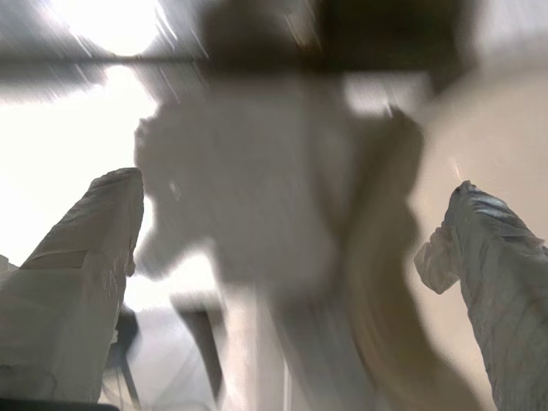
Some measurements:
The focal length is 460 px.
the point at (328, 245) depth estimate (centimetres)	25
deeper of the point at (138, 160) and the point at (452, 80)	point at (452, 80)
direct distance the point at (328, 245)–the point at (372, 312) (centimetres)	5
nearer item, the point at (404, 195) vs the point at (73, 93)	point at (73, 93)
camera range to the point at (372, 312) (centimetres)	25
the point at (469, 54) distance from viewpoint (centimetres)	24
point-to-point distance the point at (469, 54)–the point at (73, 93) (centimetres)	19
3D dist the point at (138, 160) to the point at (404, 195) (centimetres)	14
